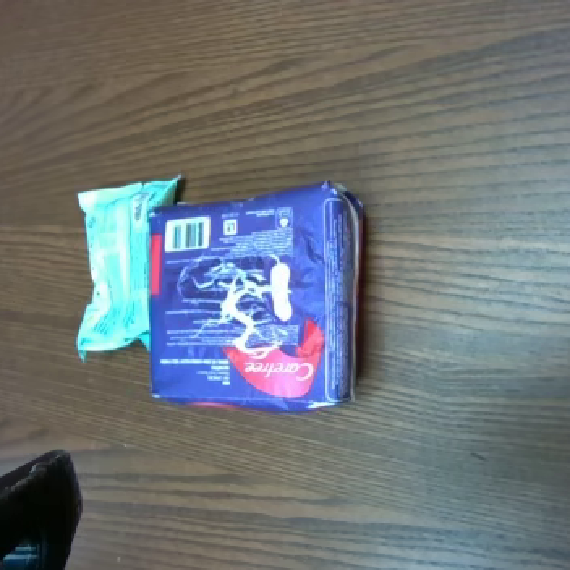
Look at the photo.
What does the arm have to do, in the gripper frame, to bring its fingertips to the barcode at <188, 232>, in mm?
left: 85 millimetres, then down: 27 millimetres, then forward: 225 millimetres

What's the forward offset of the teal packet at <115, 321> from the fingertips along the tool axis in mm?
~252 millimetres

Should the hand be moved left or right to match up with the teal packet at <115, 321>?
left

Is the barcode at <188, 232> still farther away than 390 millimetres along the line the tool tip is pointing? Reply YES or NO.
NO

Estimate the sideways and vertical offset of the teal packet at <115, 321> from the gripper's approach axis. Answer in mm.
left: 151 millimetres, then down: 102 millimetres

